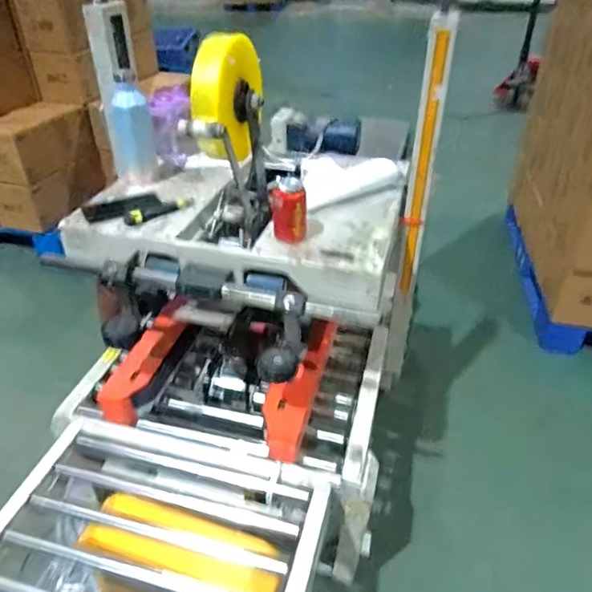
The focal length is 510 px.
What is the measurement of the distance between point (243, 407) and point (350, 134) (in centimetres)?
77.5

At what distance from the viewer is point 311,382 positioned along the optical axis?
1.149 metres

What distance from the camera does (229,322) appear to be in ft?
4.227

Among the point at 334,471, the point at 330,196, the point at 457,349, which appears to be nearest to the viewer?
the point at 334,471

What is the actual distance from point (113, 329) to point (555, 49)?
211.2 centimetres

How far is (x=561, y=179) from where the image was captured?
1.992m

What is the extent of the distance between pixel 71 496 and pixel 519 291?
2180mm

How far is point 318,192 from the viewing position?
4.025ft

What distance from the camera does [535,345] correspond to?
2.303 meters

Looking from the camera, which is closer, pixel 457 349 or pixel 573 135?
pixel 573 135

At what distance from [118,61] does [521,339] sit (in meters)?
1.978

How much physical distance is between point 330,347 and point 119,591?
0.859m

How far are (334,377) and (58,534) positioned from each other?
35.45 inches

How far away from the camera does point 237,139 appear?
994 millimetres

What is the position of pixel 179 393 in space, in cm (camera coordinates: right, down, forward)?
(-28.2, 23.5, 124.0)

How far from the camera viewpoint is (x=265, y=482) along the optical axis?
103.6 cm

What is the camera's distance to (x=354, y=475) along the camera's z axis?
1053mm

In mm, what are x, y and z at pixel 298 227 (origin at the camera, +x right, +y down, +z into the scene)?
(4, -133, 994)

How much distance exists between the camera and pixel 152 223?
108.1 cm

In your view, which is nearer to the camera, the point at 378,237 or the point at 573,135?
the point at 378,237

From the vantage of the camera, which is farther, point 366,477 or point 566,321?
point 566,321

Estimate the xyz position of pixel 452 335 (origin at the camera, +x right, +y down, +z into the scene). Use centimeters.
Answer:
(67.0, 17.0, 220.7)

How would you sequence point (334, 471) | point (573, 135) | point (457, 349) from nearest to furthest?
point (334, 471)
point (573, 135)
point (457, 349)
